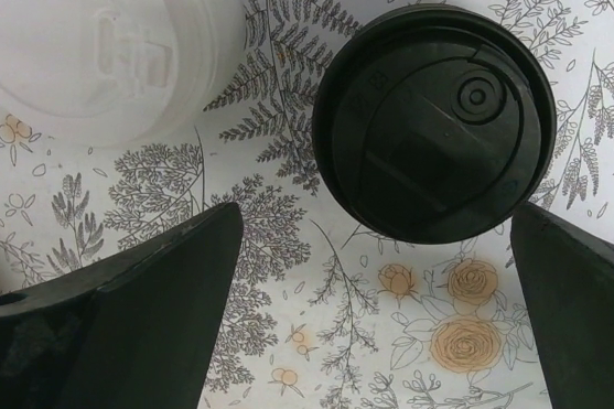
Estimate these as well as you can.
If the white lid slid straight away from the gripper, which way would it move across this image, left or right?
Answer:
left
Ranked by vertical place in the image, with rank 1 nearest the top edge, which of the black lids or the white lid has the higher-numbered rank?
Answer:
the black lids
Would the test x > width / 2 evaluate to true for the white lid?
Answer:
no
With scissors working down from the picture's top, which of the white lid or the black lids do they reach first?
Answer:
the white lid
